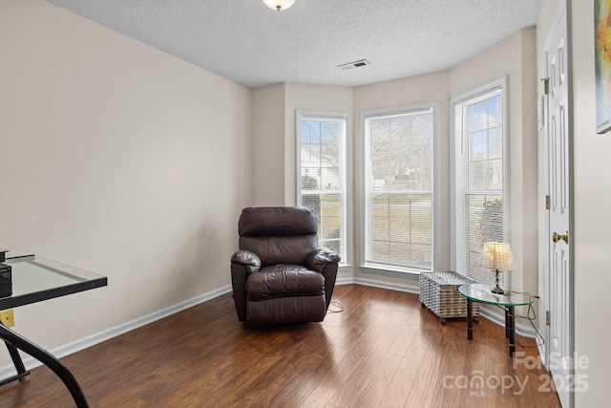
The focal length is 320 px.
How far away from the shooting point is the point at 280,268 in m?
3.01

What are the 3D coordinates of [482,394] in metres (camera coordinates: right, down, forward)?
(1.05, 1.12, 1.92)

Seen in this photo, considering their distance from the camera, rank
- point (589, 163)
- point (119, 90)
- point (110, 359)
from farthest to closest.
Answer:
point (119, 90) > point (110, 359) > point (589, 163)

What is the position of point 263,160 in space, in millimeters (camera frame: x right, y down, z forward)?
(-534, -565, 4176)

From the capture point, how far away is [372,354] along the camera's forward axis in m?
2.38

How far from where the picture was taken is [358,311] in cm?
324

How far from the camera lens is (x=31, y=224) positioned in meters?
2.23

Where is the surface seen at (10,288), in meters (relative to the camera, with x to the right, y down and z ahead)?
(-0.99, 0.28, 1.09)

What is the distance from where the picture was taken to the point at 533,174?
2631 millimetres

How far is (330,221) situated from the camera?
4.20 m

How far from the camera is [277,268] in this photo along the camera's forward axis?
3023mm

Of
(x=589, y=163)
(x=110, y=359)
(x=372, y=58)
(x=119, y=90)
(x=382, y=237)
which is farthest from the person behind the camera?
(x=382, y=237)

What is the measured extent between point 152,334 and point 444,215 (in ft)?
10.3

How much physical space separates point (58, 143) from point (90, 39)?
0.88 meters

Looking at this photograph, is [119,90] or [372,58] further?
[372,58]

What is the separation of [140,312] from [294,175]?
221 centimetres

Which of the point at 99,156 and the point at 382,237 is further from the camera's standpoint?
the point at 382,237

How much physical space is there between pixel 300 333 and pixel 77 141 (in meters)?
2.32

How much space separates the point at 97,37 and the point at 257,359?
9.17 ft

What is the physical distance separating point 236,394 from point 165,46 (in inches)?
116

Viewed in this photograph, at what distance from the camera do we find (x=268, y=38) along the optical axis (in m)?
2.85

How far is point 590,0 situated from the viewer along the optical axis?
127 centimetres

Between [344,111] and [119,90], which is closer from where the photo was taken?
[119,90]
